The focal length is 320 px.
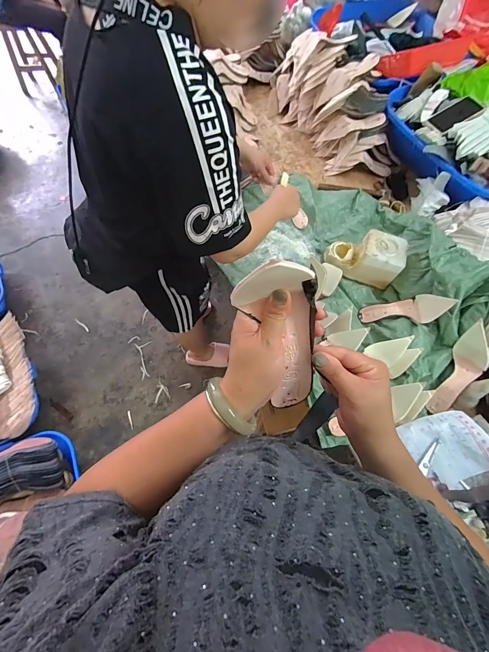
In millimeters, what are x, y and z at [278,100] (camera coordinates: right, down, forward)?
(140, -936, 1324)

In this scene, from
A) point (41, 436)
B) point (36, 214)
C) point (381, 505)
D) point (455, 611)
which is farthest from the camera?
point (36, 214)

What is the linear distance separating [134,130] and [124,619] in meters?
0.570

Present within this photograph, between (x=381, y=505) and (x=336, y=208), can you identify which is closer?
(x=381, y=505)

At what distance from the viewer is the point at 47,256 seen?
1893 mm

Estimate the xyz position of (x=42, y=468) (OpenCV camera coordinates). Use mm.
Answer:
(-760, 535, 1198)

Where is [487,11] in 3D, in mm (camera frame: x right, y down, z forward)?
(922, -1191, 1209)

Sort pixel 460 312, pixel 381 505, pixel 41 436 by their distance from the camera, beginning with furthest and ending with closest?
pixel 41 436, pixel 460 312, pixel 381 505

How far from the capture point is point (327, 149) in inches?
46.76

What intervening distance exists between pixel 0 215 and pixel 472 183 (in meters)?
2.513

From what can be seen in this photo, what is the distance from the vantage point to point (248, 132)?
128.0 cm

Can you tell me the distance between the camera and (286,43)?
1462 millimetres

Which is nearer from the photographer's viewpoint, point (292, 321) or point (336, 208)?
point (292, 321)

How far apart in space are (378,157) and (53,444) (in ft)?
5.370

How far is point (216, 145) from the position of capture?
0.509m

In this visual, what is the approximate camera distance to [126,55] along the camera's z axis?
45.9 cm

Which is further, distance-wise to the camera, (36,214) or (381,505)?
(36,214)

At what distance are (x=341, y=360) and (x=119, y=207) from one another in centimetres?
54.0

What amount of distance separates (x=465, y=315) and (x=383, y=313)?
0.190 meters

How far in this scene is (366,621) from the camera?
19.2 cm

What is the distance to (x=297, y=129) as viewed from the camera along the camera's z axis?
4.246 feet

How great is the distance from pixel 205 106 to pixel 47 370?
1.542 meters

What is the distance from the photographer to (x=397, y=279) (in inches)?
35.34
